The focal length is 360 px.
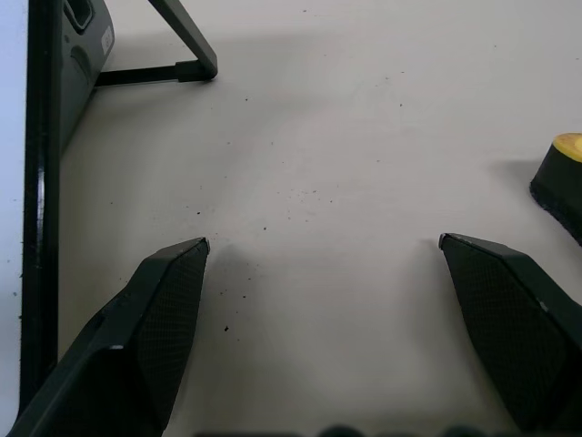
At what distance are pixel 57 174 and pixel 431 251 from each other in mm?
100

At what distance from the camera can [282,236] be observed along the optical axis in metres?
0.112

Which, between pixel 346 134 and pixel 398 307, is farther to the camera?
pixel 346 134

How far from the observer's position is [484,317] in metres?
0.078

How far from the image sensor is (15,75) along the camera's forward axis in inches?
3.27

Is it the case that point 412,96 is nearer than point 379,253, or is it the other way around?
point 379,253

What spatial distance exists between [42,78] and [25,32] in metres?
0.013

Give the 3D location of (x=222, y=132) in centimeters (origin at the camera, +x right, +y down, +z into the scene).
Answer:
(-2.5, -3.4, 14.3)

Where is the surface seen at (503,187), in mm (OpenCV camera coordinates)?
(73, -10, 119)

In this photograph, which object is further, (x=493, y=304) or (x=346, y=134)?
(x=346, y=134)

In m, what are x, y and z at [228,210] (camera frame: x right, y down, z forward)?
(-0.019, -0.002, 0.119)

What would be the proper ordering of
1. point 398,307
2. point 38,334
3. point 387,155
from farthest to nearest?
point 387,155 > point 398,307 > point 38,334

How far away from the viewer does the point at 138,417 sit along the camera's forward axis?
0.064 metres

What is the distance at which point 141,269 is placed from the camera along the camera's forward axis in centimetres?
7.2

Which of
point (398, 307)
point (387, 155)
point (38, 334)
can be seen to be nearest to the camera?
point (38, 334)

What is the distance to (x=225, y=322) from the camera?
0.315ft

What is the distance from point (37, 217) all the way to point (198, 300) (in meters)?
0.039

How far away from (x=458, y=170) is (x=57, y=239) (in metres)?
0.121

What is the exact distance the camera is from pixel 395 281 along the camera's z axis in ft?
0.328

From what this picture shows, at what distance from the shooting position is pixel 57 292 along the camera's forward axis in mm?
76

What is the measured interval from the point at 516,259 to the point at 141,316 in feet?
0.240

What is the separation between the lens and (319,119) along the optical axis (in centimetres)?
14.3

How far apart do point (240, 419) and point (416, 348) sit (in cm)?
4.6
